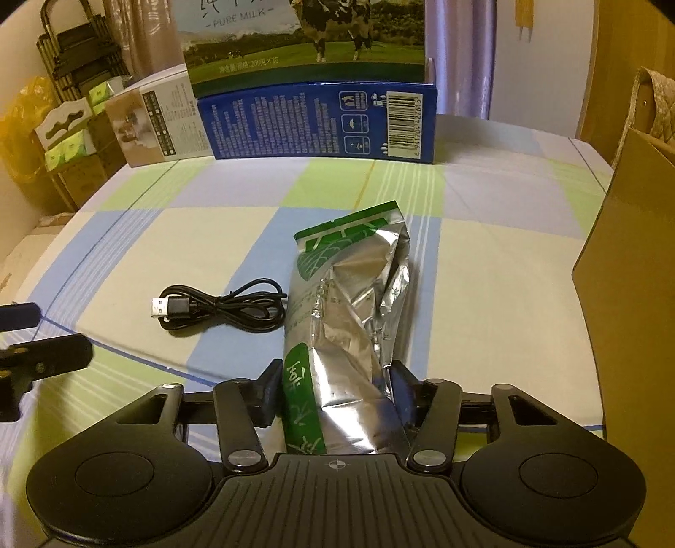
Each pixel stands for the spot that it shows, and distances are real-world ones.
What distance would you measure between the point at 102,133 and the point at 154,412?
1.153 m

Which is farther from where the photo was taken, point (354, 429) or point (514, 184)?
point (514, 184)

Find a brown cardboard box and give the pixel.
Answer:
(633,274)

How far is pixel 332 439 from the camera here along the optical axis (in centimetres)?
10.0

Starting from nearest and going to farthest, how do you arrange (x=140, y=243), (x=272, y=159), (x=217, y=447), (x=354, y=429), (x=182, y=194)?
1. (x=354, y=429)
2. (x=217, y=447)
3. (x=140, y=243)
4. (x=182, y=194)
5. (x=272, y=159)

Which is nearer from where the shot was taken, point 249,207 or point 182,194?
point 249,207

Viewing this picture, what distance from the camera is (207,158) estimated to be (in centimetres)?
38.5

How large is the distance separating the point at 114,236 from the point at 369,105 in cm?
31.6

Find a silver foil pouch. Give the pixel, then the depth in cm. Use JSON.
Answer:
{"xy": [355, 295], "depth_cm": 14.1}

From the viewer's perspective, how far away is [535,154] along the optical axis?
32.9 centimetres

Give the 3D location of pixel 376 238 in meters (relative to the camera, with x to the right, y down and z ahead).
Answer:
(0.020, -0.027, 0.159)

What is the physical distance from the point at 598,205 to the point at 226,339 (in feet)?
1.300

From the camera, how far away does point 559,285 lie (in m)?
0.197

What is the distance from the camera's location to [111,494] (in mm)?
37

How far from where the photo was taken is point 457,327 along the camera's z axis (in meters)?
0.186

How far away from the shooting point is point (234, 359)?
18.7 cm

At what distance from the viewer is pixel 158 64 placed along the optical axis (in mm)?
1125

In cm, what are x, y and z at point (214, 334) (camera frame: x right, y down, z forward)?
(-8.2, 2.8, 20.0)

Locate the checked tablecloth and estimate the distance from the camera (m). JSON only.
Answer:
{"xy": [485, 295], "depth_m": 0.199}

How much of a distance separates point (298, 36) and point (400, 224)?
24.1 cm
